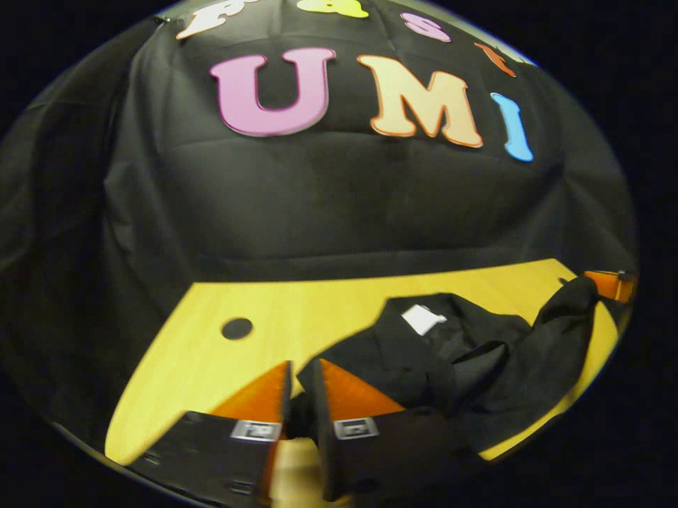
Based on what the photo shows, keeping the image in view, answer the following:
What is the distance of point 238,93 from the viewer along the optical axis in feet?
1.116

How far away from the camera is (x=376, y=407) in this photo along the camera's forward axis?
0.072m

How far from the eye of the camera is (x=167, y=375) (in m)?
0.181

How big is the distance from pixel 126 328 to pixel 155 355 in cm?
34.2

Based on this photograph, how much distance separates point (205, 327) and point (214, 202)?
0.343m

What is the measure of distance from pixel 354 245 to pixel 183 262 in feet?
1.578

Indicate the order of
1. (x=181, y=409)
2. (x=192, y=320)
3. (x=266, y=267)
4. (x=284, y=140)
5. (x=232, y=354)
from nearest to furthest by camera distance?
1. (x=181, y=409)
2. (x=232, y=354)
3. (x=192, y=320)
4. (x=284, y=140)
5. (x=266, y=267)

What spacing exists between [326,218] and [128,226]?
0.535 metres

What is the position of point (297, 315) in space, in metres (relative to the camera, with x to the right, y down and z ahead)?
(-0.062, 0.108, 0.330)

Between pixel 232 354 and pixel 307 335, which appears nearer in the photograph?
pixel 232 354

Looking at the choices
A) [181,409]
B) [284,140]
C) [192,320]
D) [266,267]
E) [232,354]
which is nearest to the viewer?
[181,409]

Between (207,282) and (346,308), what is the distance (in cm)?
45.6

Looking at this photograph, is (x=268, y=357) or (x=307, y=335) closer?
(x=268, y=357)

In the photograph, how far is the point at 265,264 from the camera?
1.832ft

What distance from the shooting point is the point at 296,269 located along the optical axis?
57.5 cm

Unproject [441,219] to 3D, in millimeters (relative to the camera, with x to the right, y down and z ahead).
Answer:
(281, -106, 559)

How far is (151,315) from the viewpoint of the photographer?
0.471 m

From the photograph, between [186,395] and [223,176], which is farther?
[223,176]

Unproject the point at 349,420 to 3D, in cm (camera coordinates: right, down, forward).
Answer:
(0.8, 7.0, 6.1)

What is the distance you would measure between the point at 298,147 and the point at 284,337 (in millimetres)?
425

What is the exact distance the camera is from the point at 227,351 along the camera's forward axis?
0.802 ft

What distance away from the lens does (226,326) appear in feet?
0.947

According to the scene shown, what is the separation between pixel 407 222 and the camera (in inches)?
21.84
